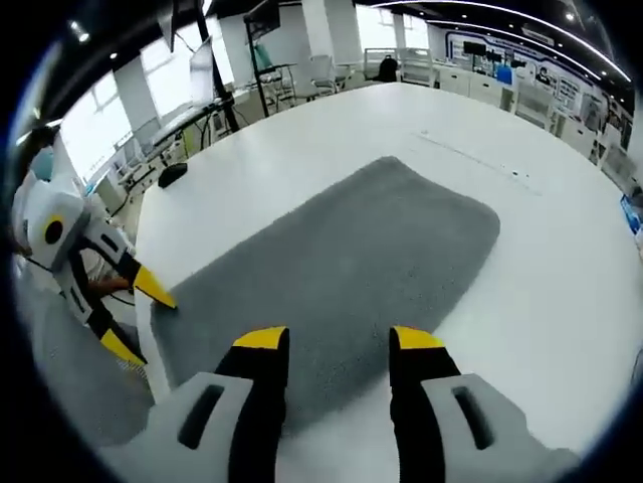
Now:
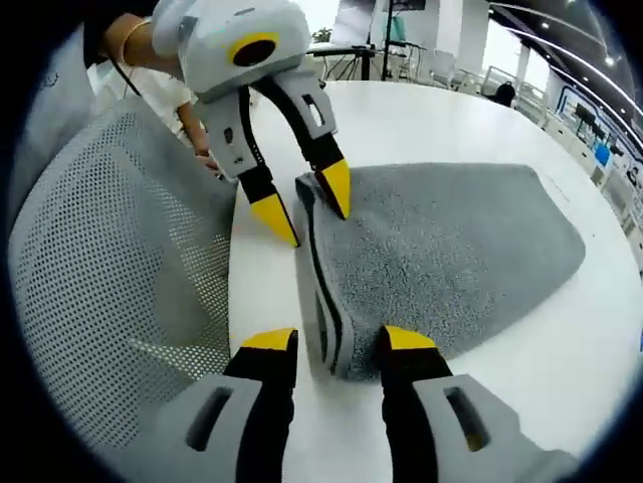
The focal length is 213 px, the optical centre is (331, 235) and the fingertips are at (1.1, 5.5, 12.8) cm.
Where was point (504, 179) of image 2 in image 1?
[356, 193]
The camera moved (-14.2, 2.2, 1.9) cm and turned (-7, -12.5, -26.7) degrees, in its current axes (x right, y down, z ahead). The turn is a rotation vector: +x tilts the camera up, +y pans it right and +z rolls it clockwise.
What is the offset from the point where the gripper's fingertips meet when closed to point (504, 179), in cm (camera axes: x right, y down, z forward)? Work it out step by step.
Match in image 1: (356, 193)
Lens distortion: too large to triangulate
Depth by eye ≈ 20.3 cm
Right of the camera ≈ 22.8 cm
Down from the camera ≈ -7.4 cm
Offset = (right, down, depth) - fingertips = (22.8, -7.4, 20.3) - (1.1, 5.5, 12.8) = (21.7, -12.9, 7.5) cm
Would closing now pinch that exact spot? no
